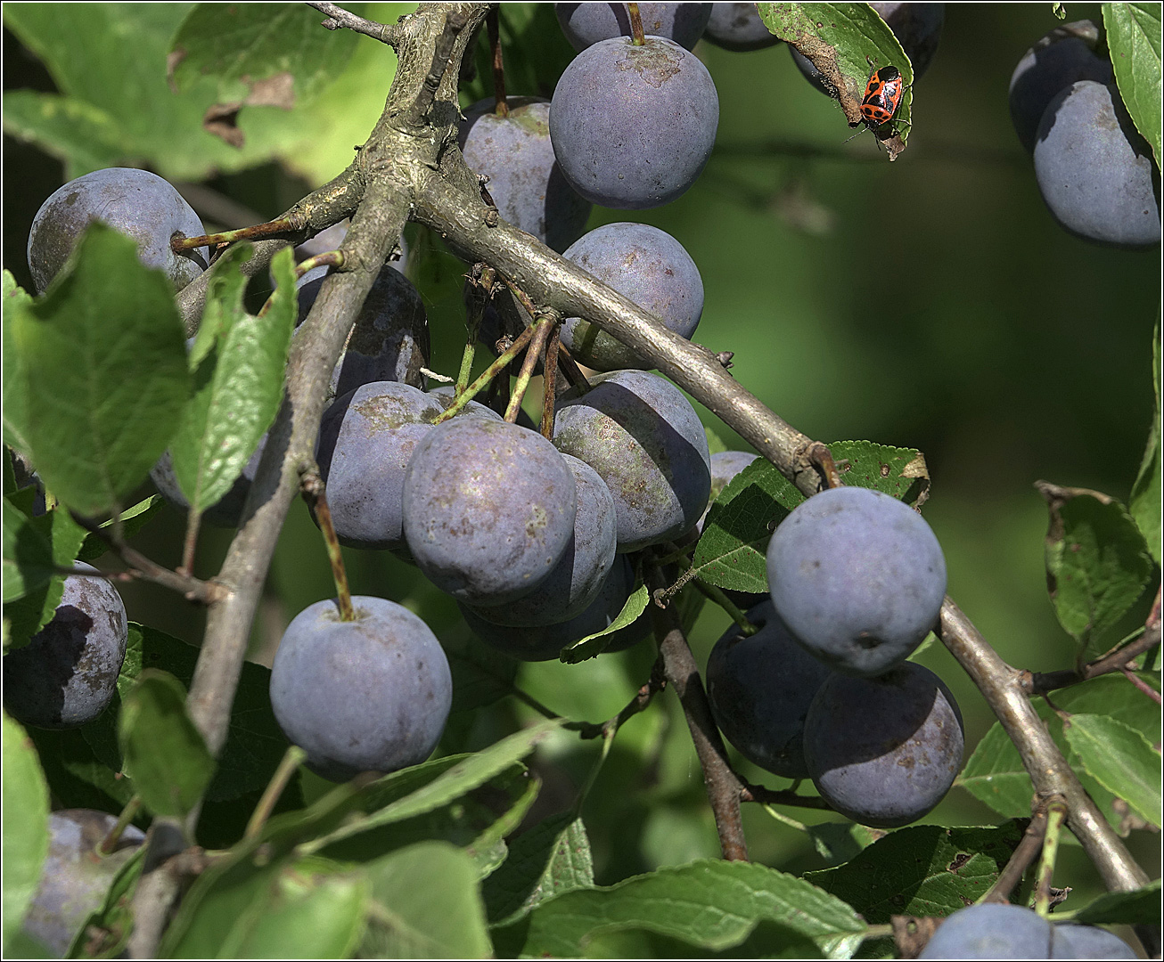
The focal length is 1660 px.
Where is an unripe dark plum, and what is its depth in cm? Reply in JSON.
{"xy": [856, 578], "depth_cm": 18.7}
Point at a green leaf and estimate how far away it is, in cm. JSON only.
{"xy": [102, 371], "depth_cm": 17.7}
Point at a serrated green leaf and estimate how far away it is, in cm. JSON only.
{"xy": [685, 911], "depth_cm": 19.4}
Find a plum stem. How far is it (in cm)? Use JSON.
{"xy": [330, 539], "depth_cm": 19.1}
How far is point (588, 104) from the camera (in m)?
0.24
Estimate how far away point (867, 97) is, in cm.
25.0
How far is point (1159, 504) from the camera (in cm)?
20.3
